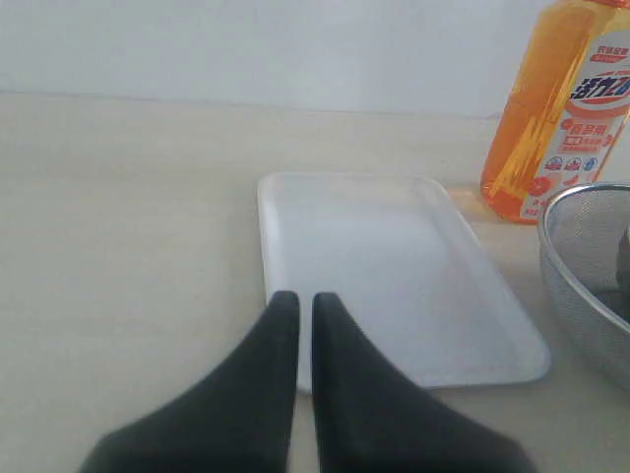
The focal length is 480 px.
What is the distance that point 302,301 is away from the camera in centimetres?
10.9

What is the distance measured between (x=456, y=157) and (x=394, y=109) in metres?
0.136

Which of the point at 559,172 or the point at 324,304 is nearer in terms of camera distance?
the point at 324,304

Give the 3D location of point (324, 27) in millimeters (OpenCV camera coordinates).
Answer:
(15, -235, 611)

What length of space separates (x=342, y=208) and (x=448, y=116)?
1.023 feet

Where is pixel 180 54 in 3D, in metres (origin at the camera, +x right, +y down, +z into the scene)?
(-0.166, -0.201, 0.614)

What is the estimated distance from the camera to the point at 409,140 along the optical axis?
0.626 meters

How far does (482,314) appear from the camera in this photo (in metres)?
0.374

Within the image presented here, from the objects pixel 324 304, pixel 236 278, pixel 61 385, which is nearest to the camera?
pixel 324 304

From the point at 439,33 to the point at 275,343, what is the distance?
0.624m

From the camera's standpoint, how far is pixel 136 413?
0.284 metres

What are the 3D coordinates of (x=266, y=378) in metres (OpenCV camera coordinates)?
(-0.007, 0.025, 0.075)

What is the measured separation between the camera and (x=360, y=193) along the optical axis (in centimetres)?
50.3

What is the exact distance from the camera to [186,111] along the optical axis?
2.073 feet

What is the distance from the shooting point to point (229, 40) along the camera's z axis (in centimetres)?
60.9

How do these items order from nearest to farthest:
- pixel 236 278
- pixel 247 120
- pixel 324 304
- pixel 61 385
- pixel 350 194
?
pixel 324 304 < pixel 61 385 < pixel 236 278 < pixel 350 194 < pixel 247 120

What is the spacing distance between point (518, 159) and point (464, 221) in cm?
7.5

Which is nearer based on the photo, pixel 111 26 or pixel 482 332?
pixel 482 332

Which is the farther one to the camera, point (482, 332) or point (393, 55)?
point (393, 55)

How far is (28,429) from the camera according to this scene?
0.271 metres

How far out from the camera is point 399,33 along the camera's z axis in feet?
2.054

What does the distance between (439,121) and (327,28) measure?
20.4 centimetres

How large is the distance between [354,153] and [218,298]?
28.5cm
